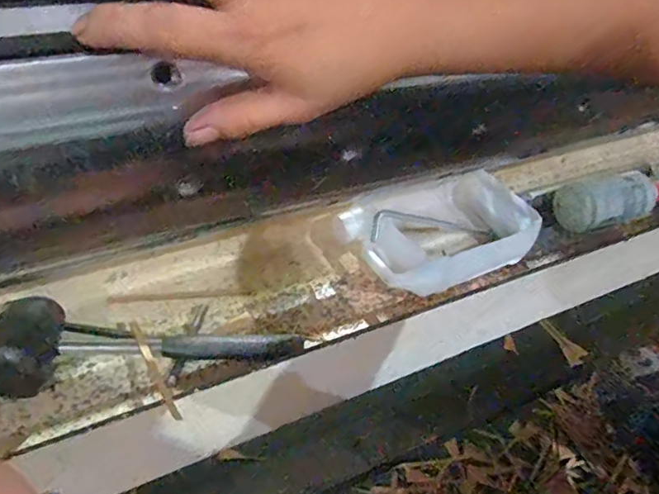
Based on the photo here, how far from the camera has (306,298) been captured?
629 millimetres

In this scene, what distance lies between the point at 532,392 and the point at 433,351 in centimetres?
44.1

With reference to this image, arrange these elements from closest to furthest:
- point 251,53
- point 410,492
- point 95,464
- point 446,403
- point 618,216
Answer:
point 251,53 < point 95,464 < point 618,216 < point 410,492 < point 446,403

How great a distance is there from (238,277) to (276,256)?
0.058 meters

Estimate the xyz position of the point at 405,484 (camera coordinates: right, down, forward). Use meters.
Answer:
(0.126, 0.391, 0.863)

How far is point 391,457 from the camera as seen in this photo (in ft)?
2.910

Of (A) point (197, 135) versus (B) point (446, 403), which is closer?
(A) point (197, 135)

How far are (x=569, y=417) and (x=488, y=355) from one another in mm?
173

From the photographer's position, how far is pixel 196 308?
2.008ft

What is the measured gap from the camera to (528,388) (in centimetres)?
95.6

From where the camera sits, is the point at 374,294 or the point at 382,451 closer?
the point at 374,294

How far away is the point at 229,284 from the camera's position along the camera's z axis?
2.134 ft

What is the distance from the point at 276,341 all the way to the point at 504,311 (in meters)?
0.290

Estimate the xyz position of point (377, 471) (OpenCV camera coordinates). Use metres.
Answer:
(0.080, 0.371, 0.870)

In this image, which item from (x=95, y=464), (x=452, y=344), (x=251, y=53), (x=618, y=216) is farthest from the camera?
(x=618, y=216)

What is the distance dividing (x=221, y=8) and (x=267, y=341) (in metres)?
0.379

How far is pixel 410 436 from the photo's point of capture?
91.1 cm

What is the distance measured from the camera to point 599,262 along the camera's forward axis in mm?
725

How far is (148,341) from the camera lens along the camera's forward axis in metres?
0.533

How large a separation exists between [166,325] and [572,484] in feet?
2.376

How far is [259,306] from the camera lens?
2.030 ft

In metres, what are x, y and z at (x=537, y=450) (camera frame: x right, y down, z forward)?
(0.362, 0.355, 0.906)
